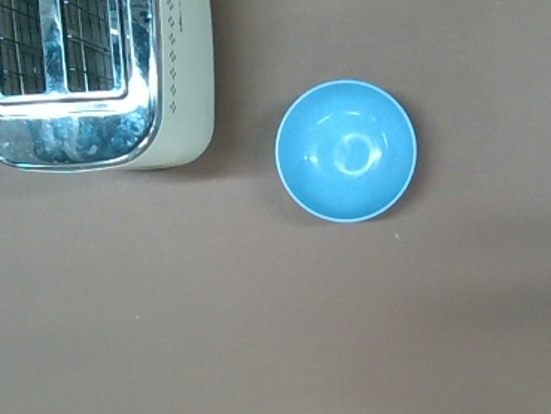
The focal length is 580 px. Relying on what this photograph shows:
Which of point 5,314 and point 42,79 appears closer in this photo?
point 42,79

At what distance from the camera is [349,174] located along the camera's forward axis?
23.32 inches

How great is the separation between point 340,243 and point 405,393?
18.0cm

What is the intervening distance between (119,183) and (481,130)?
0.385m

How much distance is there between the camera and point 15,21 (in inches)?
19.70

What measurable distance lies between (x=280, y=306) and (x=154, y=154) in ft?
0.748

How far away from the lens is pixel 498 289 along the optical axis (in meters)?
0.584

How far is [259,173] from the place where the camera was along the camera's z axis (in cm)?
61.9

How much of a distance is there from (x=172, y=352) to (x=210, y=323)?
5.4 centimetres

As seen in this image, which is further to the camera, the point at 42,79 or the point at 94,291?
the point at 94,291

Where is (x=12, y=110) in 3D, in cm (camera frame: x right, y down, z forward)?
(-19.9, -7.3, 47.4)

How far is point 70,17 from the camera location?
0.479 m

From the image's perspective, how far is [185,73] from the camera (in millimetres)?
504

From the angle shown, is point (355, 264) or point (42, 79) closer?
point (42, 79)

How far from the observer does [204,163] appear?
0.627 metres

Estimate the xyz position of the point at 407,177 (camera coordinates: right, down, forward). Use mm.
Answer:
(129, -28, 556)

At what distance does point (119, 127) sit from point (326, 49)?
0.800ft

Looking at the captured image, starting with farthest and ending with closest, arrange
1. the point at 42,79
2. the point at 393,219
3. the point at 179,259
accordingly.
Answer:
the point at 179,259 > the point at 393,219 > the point at 42,79

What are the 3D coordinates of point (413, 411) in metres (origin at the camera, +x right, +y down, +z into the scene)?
(0.150, 0.224, 0.606)

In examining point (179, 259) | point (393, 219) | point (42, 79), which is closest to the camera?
point (42, 79)

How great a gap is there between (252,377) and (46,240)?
0.877ft

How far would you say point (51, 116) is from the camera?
465mm

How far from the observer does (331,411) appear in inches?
24.46
